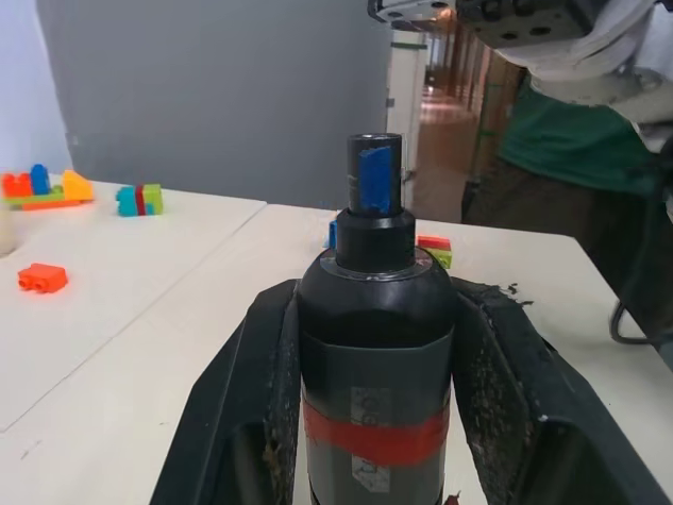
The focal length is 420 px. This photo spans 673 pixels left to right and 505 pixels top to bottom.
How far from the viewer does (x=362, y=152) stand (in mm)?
75

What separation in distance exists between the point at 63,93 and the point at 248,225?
1.586 ft

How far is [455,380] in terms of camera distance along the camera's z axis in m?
0.09

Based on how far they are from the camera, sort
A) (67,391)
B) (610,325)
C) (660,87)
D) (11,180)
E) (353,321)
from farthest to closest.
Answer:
(11,180) → (610,325) → (67,391) → (660,87) → (353,321)

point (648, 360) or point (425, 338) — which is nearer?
point (425, 338)

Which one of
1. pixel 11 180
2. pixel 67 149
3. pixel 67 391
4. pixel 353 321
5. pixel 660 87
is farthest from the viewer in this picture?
pixel 67 149

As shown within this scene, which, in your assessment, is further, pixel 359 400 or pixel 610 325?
pixel 610 325

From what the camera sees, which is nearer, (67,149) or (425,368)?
(425,368)

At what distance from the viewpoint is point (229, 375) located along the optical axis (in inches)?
2.57

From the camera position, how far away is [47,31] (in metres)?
0.68

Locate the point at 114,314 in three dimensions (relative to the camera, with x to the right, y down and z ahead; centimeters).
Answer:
(-17.8, 5.0, 33.4)

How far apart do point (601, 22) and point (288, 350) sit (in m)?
0.17

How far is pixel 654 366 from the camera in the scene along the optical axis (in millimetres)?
297

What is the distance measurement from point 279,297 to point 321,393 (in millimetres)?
22

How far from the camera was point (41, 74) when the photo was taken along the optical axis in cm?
68.8

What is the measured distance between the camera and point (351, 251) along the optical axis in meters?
0.08

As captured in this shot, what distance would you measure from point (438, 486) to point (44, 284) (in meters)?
0.38

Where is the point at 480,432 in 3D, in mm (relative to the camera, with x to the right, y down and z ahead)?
(26, 33, 75)

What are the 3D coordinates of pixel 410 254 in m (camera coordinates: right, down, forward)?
(0.015, 0.000, 0.083)

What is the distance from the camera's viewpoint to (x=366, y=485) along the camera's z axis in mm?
89

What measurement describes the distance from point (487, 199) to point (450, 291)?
0.87m

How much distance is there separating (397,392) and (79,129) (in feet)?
2.78

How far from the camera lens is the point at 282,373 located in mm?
66
